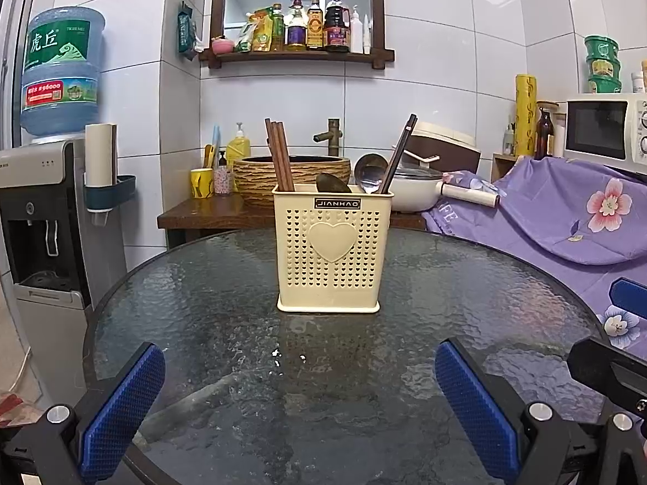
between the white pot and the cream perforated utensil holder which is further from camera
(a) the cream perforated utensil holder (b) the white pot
b
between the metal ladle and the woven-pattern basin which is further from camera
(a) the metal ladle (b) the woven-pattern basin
b
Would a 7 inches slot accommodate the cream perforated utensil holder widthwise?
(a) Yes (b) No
a
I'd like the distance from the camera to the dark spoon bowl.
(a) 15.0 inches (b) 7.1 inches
a
